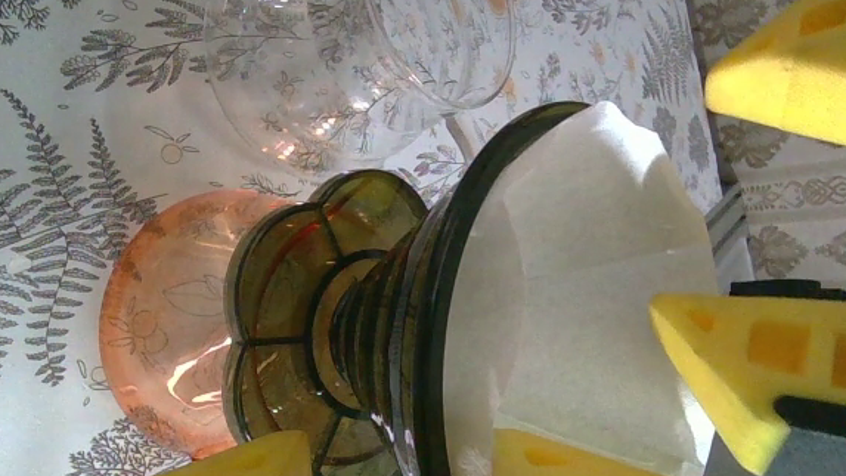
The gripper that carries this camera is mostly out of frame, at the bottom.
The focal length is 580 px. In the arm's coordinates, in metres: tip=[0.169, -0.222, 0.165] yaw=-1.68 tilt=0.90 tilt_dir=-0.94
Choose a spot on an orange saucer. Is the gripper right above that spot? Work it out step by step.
Orange saucer: at (160, 333)
Going straight down, the gripper lands at: (397, 455)
Gap right in the picture ≈ 0.019 m (measured in the arm's xy plane; from this camera angle, the point appears left of the landing spot)
Gap up in the picture ≈ 0.015 m
Picture right, in the arm's axes = (cos(yaw), sin(yaw)) = (cos(-1.68), sin(-1.68)) = (-0.109, -0.994)
Picture up, in the arm's axes = (-sin(yaw), cos(yaw)) = (0.994, -0.109)
Move = gap right * picture right + gap up * picture up = 0.019 * (-0.109, -0.994) + 0.015 * (0.994, -0.109) = (0.013, -0.021) m
Target = tip + move = (0.169, -0.222) + (0.013, -0.021) = (0.182, -0.243) m
Distance to move = sqrt(0.013^2 + (-0.021)^2) = 0.025 m
Lined up (within 0.02 m)? 0.025 >= 0.02, so no
